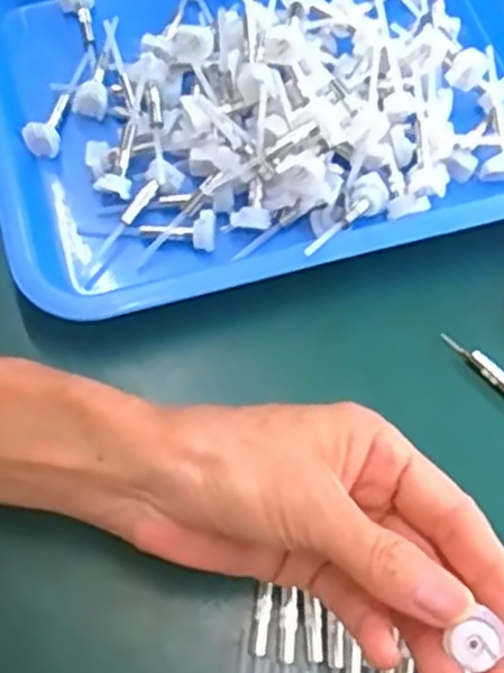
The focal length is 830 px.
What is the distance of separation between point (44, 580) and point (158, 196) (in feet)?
0.594

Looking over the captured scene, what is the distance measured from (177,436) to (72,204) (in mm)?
175

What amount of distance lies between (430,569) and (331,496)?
1.49 inches

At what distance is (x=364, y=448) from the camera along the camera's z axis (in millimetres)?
282

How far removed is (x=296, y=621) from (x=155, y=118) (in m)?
0.234

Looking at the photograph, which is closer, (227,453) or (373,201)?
(227,453)

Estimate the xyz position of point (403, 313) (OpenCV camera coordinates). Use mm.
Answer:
(67, -10, 381)

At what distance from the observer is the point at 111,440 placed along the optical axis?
0.274m

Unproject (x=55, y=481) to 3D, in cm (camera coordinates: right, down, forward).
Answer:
(-6.8, 5.0, 28.1)

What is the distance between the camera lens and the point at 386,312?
1.252 feet

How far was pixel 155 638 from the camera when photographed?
321 millimetres

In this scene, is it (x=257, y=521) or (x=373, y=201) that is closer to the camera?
(x=257, y=521)

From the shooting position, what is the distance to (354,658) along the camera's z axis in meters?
0.321

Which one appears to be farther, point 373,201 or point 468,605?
point 373,201

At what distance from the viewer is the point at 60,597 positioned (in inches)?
12.67

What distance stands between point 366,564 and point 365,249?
6.08 inches

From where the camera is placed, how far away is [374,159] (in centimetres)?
39.2

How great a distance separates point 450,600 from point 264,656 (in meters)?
0.090

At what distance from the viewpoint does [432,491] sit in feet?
0.919

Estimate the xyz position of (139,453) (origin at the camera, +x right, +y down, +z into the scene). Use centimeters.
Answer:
(-3.7, 3.8, 26.5)

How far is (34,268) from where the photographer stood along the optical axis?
13.73 inches
